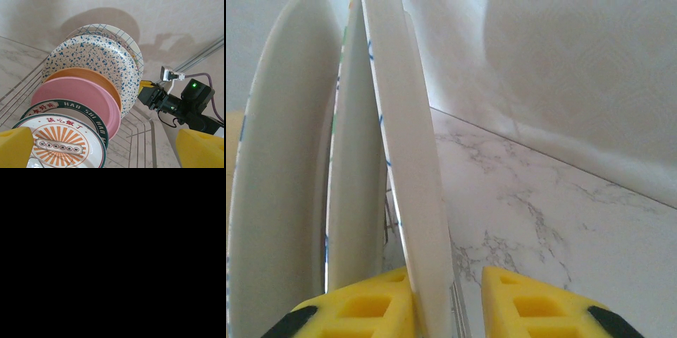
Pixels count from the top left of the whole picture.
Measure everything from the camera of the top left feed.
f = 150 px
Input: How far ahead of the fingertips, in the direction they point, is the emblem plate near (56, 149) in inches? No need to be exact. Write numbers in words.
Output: five inches
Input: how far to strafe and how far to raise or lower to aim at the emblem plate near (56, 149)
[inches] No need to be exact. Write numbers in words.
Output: four inches to the left, seven inches down
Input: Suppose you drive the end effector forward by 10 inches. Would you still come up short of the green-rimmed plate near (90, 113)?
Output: no
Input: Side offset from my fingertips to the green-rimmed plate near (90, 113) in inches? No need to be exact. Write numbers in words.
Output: one inch to the left
